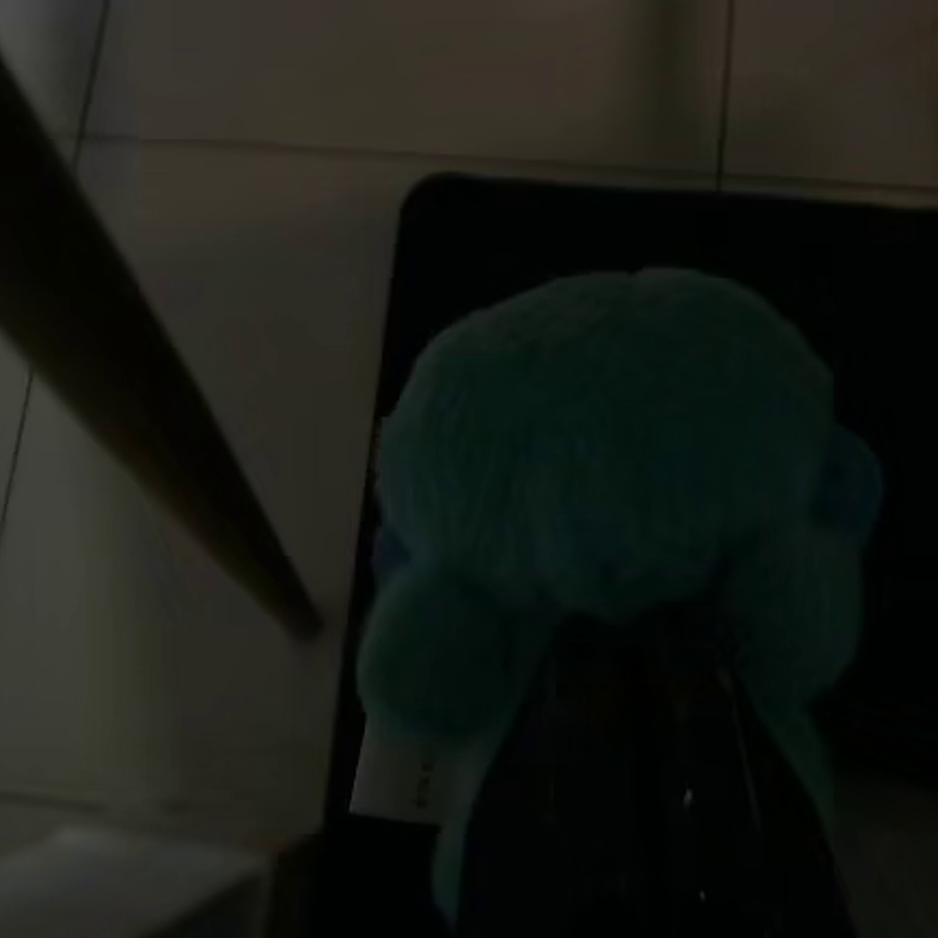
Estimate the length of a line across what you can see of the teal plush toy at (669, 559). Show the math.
True size ≈ 7.5 cm
Opposite edges: (365, 631), (877, 510)
Apparent size = √((877 − 365)² + (631 − 510)²) = 526 px
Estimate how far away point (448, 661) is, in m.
0.11
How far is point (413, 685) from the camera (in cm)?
11.4
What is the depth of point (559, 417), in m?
0.11
